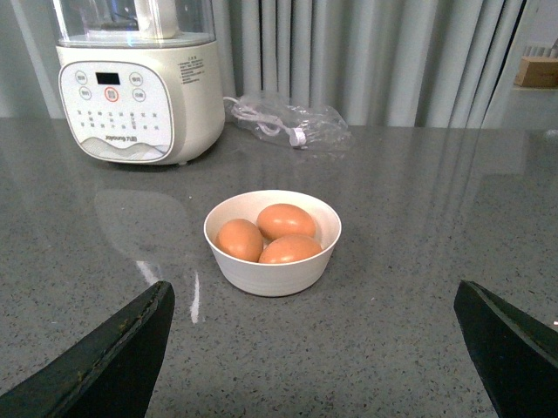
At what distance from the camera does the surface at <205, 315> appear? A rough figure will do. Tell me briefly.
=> Looks like 0.27 metres.
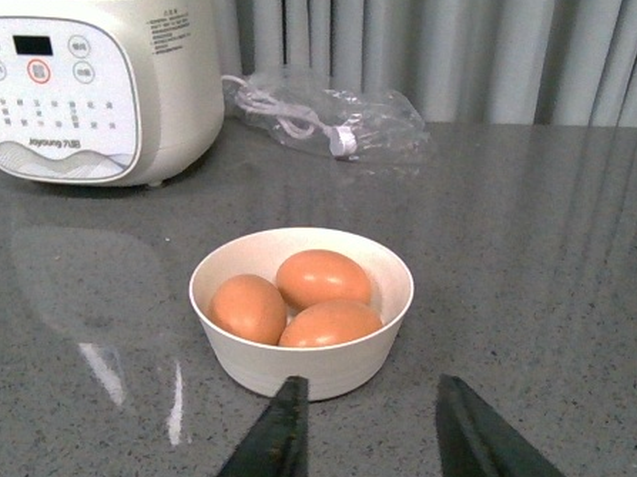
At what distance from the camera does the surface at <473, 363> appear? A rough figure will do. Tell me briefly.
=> Looks like 0.32 metres.
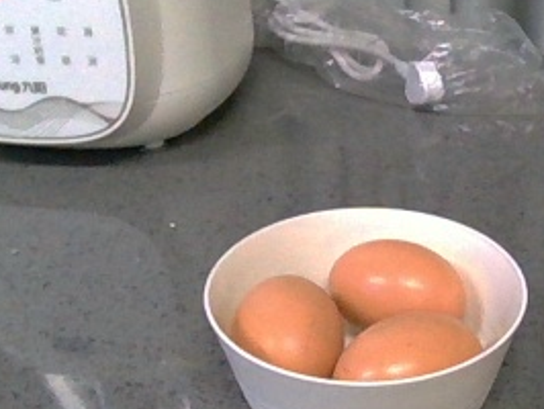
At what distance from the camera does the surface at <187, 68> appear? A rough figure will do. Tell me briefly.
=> Looks like 0.51 metres.
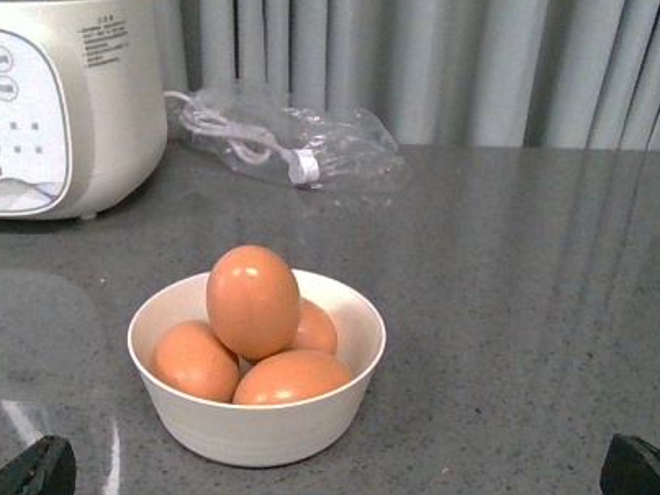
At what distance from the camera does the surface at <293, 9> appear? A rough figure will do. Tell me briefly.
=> Looks like 0.68 metres.
